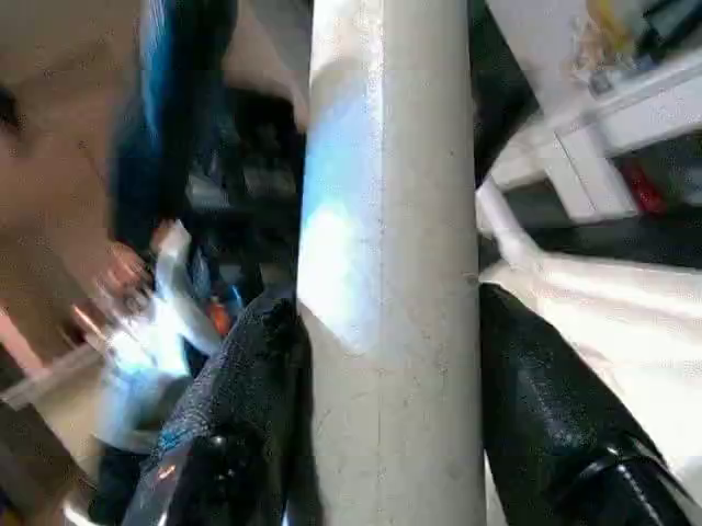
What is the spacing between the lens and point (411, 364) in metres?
0.078

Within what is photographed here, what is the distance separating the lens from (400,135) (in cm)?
9.0

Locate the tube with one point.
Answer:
[389, 220]

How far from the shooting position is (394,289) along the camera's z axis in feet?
0.265

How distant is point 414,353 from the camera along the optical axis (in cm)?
7.8

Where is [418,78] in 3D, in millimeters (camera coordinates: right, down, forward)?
(14, -41, 94)

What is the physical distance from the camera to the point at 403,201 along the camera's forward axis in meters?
0.085

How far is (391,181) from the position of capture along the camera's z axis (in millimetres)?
87

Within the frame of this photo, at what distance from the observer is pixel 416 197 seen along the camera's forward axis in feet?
0.282

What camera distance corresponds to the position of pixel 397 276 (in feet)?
0.267
